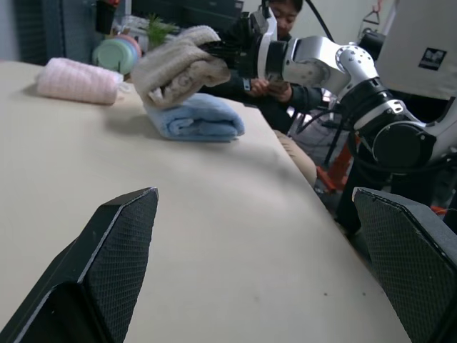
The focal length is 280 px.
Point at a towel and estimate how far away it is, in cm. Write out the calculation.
Location: (203, 118)
Endpoints: (149, 117), (239, 117)
Span in the image = 239 - 149 = 90 px
Actual span ≈ 14.9 cm
Distance = focal length × actual span / span in the image = 280 × 14.9 / 90 = 46.4 cm
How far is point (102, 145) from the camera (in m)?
0.376
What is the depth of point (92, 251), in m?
0.061
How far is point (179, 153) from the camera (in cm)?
40.5
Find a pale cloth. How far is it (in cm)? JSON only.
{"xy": [66, 78], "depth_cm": 48.8}
